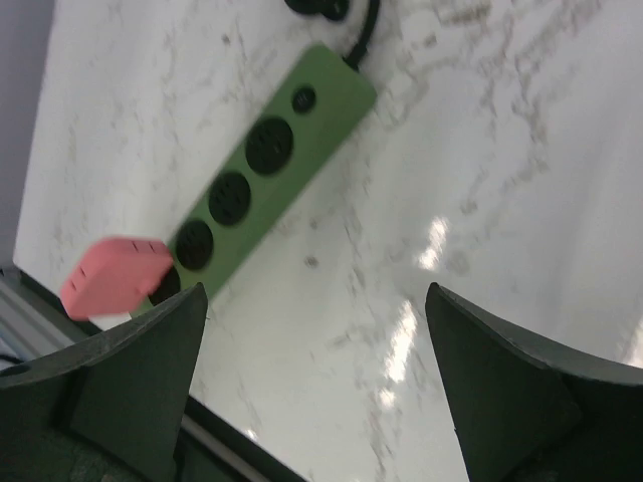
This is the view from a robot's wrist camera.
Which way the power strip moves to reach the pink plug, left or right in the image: left.
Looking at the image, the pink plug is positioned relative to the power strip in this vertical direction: down.
